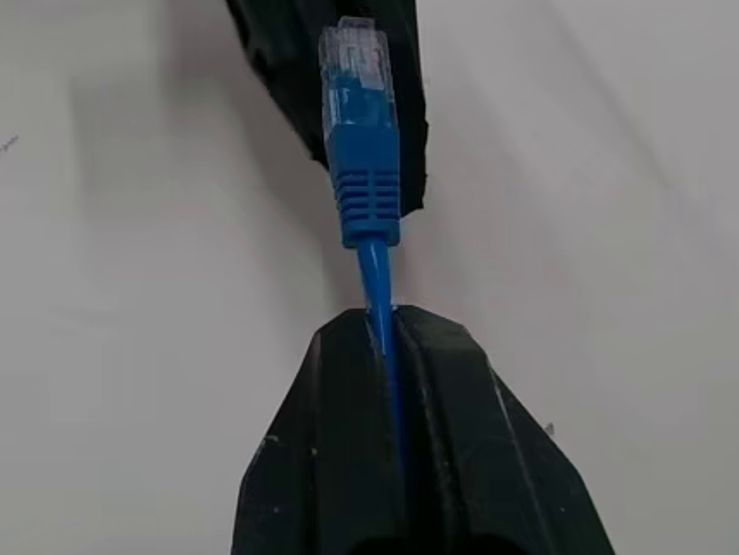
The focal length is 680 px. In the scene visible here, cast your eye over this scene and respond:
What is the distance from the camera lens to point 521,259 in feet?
0.597

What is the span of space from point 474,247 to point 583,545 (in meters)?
0.123

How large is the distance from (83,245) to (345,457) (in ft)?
0.386

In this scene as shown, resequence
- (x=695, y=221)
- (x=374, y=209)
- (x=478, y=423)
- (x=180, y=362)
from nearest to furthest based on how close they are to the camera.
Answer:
(x=478, y=423), (x=374, y=209), (x=180, y=362), (x=695, y=221)

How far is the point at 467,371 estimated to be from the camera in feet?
0.251

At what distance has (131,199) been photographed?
168 millimetres

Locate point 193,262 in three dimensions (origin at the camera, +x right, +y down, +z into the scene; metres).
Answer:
(-0.043, -0.003, 0.162)

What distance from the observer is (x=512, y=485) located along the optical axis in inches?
2.55

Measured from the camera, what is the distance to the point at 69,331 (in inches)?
5.78

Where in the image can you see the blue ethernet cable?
[366, 173]

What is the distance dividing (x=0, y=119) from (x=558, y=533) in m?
0.174

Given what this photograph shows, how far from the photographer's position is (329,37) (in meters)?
0.122

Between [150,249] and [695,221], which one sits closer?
[150,249]

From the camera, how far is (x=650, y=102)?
0.747 ft

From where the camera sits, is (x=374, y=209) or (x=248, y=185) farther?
(x=248, y=185)

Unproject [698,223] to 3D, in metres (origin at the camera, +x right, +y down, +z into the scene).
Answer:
(0.094, -0.016, 0.203)

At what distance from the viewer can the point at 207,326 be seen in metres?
0.154

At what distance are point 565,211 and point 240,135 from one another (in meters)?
0.093
